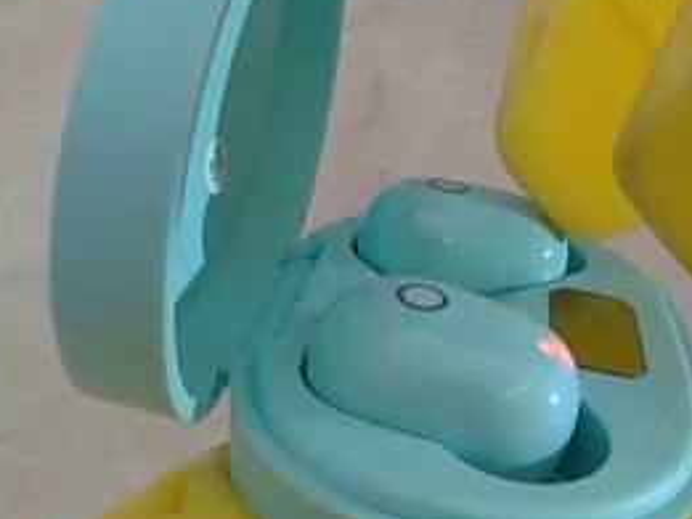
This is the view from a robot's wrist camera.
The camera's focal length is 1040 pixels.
Seen from the camera, the point at column 526, row 207 lies at a depth of 105 millimeters.
From the small red light near column 552, row 348 to the point at column 674, row 509 it is 14 millimeters.
Of the small red light near column 552, row 348 and the point at column 353, row 207, nearest the camera position is the small red light near column 552, row 348.
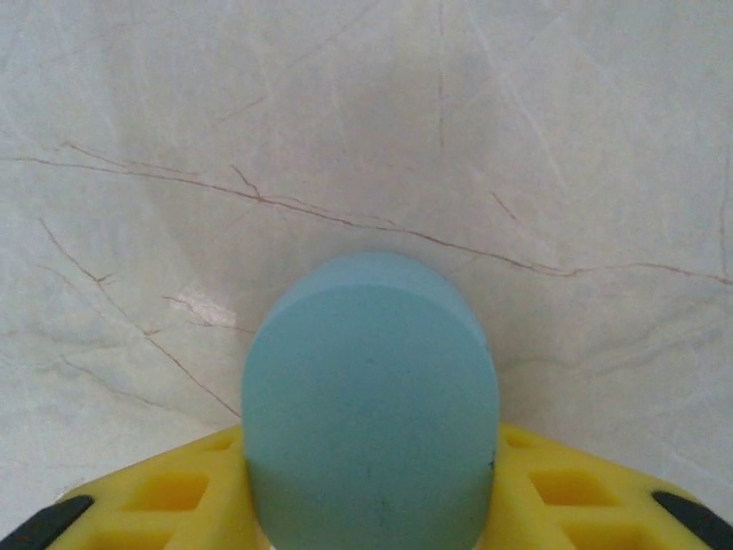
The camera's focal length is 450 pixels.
Seen from the camera, the point at column 131, row 280 lies at a depth of 92 millimeters.
From the charging case near column 370, row 389 to the point at column 131, row 280 it is 56 millimeters.
Of the charging case near column 370, row 389 and the point at column 110, row 387, nearest the camera position is the charging case near column 370, row 389.
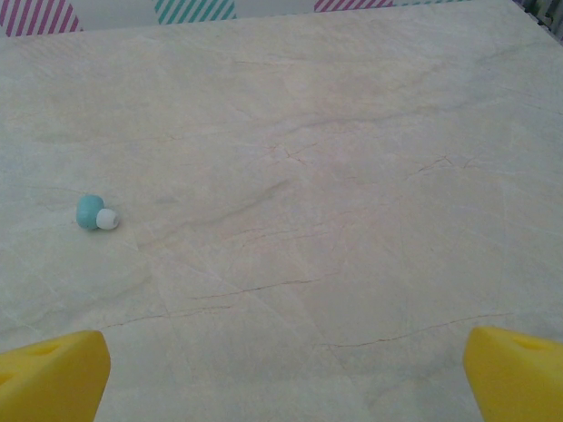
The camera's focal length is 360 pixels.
Seen from the camera, the earbud near column 94, row 213 lies at a depth of 199 millimeters.
From the point at column 438, row 117 to the earbud near column 94, row 213 it is 233 millimeters.
Of the point at column 488, row 157 and the point at column 143, row 301, nearest the camera position is the point at column 143, row 301.
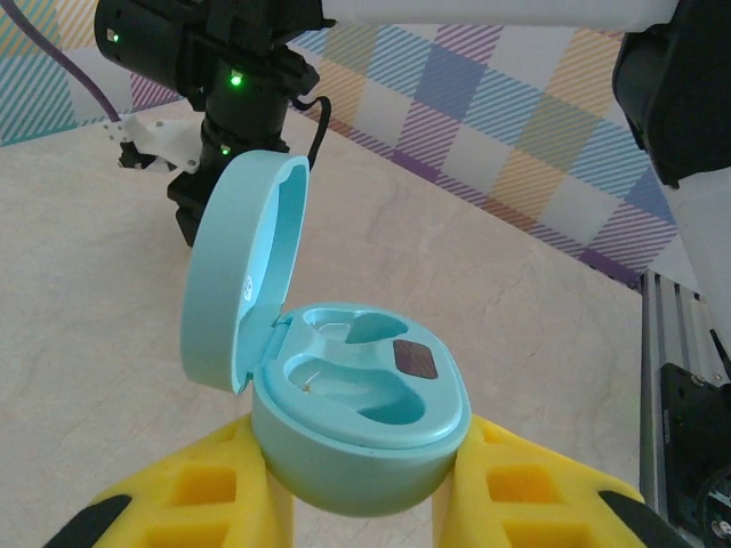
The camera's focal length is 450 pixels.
Seen from the camera, the point at column 722, row 400 lies at a depth of 403 millimeters.
From the point at column 351, row 311 to the point at column 487, row 303 it is 425 millimeters.
Of the point at column 559, row 23 and the point at column 426, row 343, nearest the camera position is the point at column 426, row 343.
